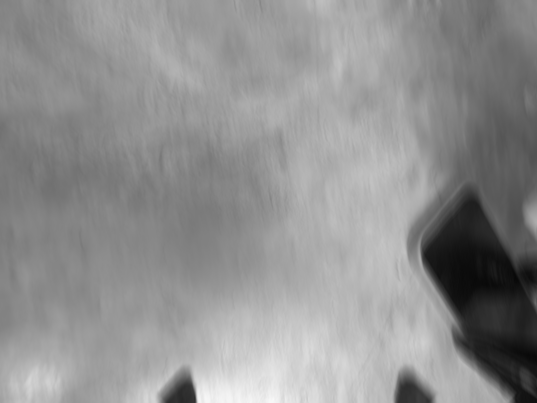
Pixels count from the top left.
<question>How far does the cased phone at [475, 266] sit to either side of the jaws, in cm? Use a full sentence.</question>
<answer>To be in line with the cased phone at [475, 266], the fingertips should slide 14.0 cm right.</answer>
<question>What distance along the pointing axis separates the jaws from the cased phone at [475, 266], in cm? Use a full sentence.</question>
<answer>The cased phone at [475, 266] lies ahead of the gripper tips, along the gripper axis, by 12.5 cm.</answer>
